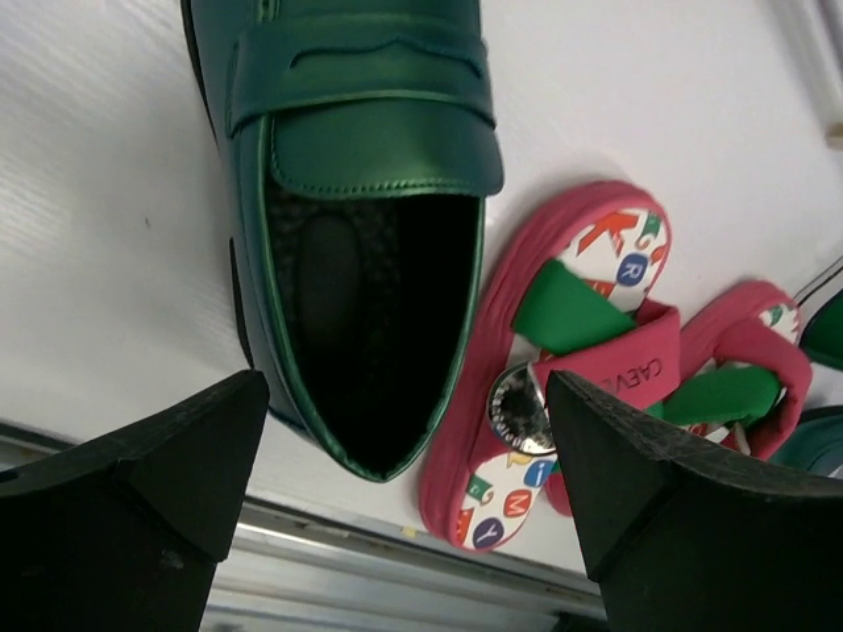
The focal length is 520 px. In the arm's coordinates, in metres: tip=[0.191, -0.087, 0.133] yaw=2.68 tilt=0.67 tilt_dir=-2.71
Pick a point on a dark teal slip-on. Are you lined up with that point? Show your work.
Dark teal slip-on: pixel (349, 105)
Going straight down, the gripper lands at: (317, 288)
Error right in the image ~ 0.004 m
Error up in the image ~ 0.073 m
Image right, in the arm's axes = (cos(yaw), sin(yaw)) = (cos(2.68), sin(2.68)) = (-0.895, 0.445)
Image up, in the arm's axes = (-sin(yaw), cos(yaw)) = (-0.445, -0.895)
Move = error right * image right + error up * image up = 0.004 * (-0.895, 0.445) + 0.073 * (-0.445, -0.895) = (-0.036, -0.064) m
Goal = tip + move = (0.191, -0.087) + (-0.036, -0.064) = (0.155, -0.151) m
Length of the move = sqrt((-0.036)**2 + (-0.064)**2) = 0.073 m
Lined up (within 0.02 m)? 0.073 >= 0.02, so no
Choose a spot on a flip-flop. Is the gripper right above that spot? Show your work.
Flip-flop: pixel (586, 257)
Going straight down, the gripper lands at: (317, 288)
Error right in the image ~ 0.155 m
Error up in the image ~ -0.004 m
Image right, in the arm's axes = (cos(yaw), sin(yaw)) = (cos(2.68), sin(2.68)) = (-0.895, 0.445)
Image up, in the arm's axes = (-sin(yaw), cos(yaw)) = (-0.445, -0.895)
Move = error right * image right + error up * image up = 0.155 * (-0.895, 0.445) + (-0.004) * (-0.445, -0.895) = (-0.137, 0.073) m
Goal = tip + move = (0.191, -0.087) + (-0.137, 0.073) = (0.054, -0.014) m
Length of the move = sqrt((-0.137)**2 + 0.073**2) = 0.155 m
Lined up (within 0.02 m)? 0.155 >= 0.02, so no
